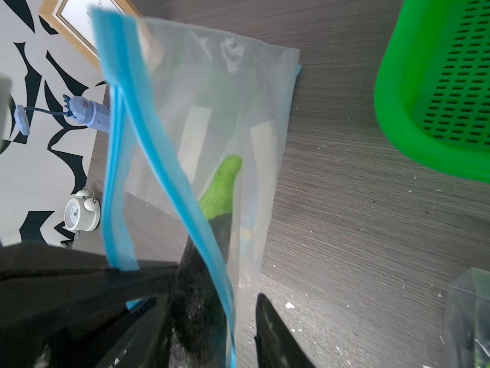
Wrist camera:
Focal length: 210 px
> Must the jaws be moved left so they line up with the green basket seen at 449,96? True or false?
false
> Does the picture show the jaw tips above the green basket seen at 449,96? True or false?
false
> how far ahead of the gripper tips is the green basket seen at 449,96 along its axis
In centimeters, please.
15.9
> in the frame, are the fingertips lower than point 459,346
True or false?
false
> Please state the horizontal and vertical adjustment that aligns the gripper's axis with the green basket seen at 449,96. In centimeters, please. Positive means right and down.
[22.9, -7.0]
